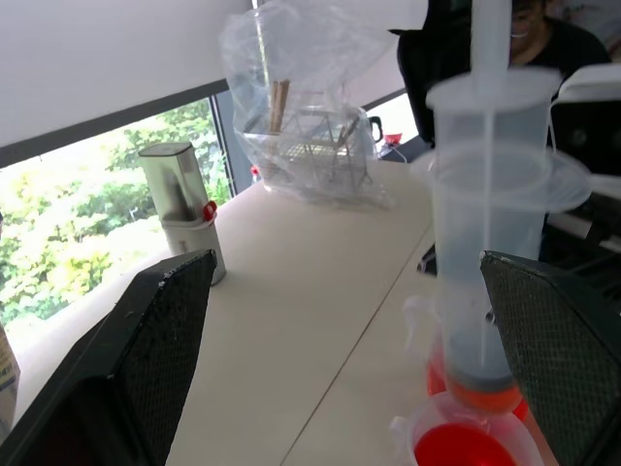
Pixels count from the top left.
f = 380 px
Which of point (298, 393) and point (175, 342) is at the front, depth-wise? point (175, 342)
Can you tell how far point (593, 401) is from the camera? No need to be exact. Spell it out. six centimetres
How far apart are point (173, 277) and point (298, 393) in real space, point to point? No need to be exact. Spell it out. thirty-three centimetres
